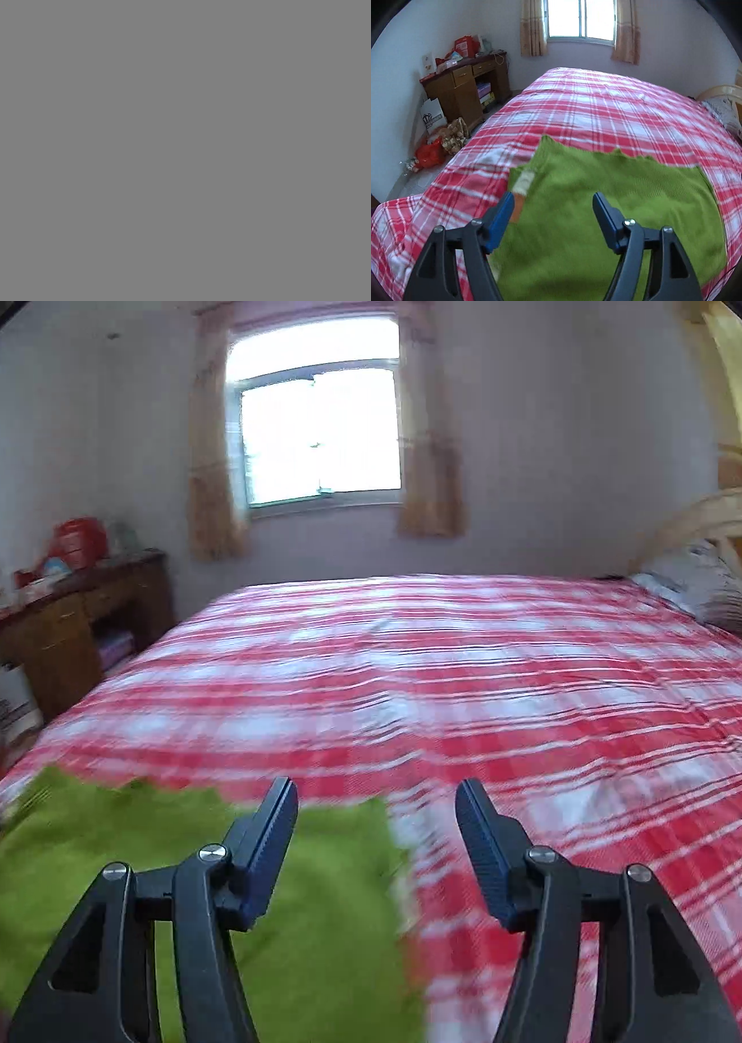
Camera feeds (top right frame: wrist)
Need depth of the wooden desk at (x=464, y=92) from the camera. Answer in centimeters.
107.7 centimeters
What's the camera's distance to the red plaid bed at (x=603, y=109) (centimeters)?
40.3 centimeters
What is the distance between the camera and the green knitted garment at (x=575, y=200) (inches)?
6.9 inches
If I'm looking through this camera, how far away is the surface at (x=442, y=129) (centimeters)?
108.7 centimeters
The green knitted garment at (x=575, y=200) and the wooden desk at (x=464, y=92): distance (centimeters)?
143.5 centimeters
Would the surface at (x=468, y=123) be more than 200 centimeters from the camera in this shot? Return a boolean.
false
